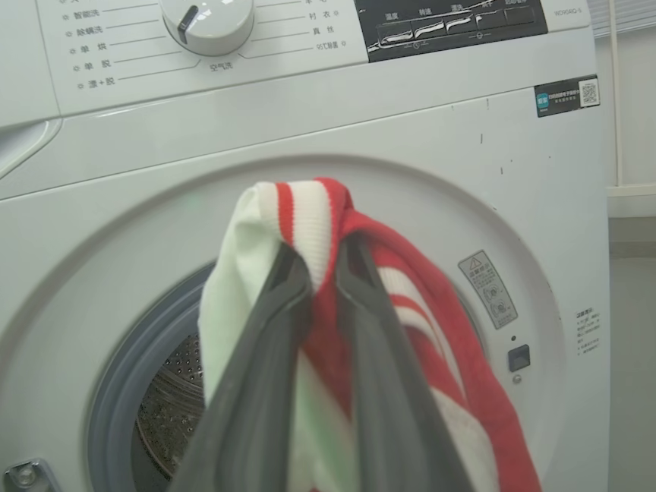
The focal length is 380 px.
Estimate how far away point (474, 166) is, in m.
0.288
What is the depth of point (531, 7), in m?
0.283
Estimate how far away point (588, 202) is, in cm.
32.2
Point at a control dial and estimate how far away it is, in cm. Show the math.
Location: (206, 4)
Opposite edges: (159, 4), (253, 4)
Apparent span = 253 - 159 = 94 px
Physical span ≈ 5.3 cm
Distance = focal length × physical span / apparent span = 380 × 5.3 / 94 = 21.4 cm
